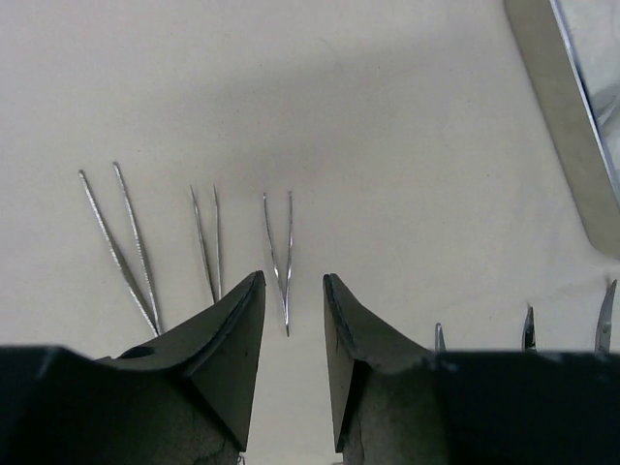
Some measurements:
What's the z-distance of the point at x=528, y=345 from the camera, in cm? The depth is 29.1 centimetres.
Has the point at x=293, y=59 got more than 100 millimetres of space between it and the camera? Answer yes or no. Yes
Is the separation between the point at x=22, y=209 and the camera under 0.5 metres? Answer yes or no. Yes
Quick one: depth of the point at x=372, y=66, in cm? That's 22.7 centimetres.
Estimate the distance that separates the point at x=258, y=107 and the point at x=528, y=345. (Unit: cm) It's about 26.5 centimetres.
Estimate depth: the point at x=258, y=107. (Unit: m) The depth is 0.226 metres.
